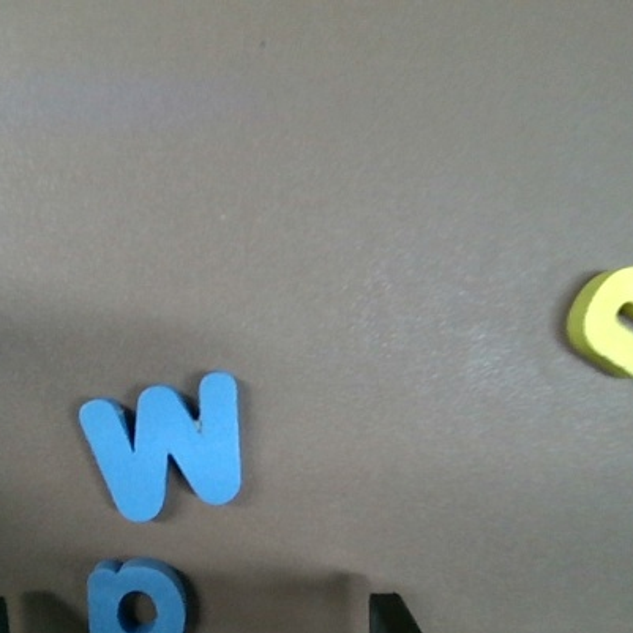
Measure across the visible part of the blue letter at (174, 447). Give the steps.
Real size ≈ 3.5 cm
Endpoints: (98, 465), (239, 433)
Size in the image = √((239 - 98)² + (465 - 433)²) = 145 px
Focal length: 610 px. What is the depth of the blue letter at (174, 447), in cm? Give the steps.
Distance = focal length · real size / size in the image = 610 · 3.5 / 145 = 14.7 cm
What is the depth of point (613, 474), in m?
0.155
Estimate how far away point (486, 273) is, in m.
0.153
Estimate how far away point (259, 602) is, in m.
0.157
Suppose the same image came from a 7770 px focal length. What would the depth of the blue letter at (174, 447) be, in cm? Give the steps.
Distance = focal length · real size / size in the image = 7770 · 3.5 / 145 = 187.6 cm
